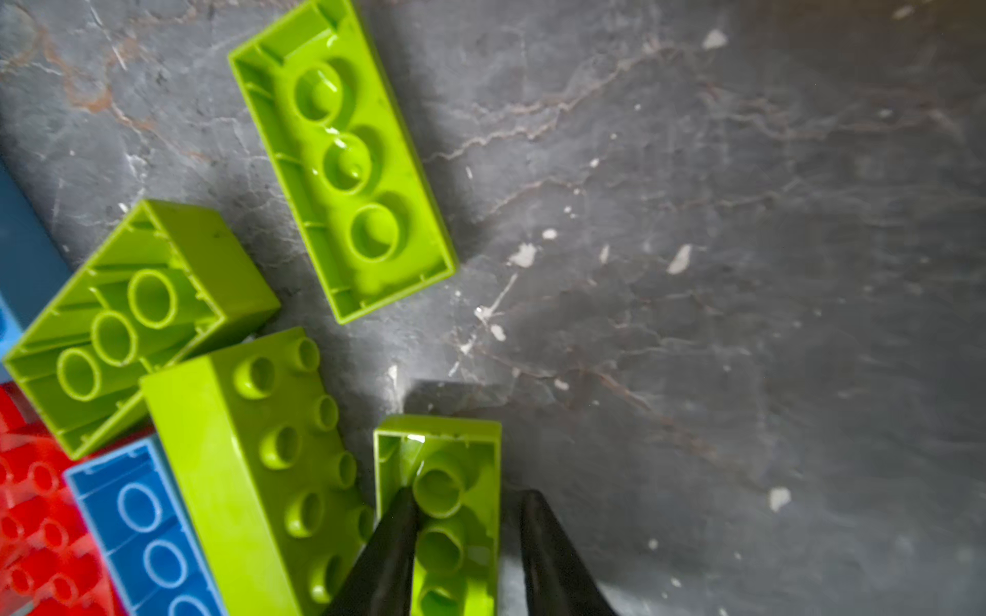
- From the camera's view, does the green brick at (244, 414) sit left or right of the gripper?
- left
- Will moving the gripper forward by 0.8 in undershoot the lego at (306, 69) at the fingertips?
- yep
- Please indicate whether the robot's gripper is to the left or right of the lego at (306, 69) in the image.
- right
- vertically in the picture, does the green brick at (244, 414) go down or up to reach the lego at (306, 69)?
- up
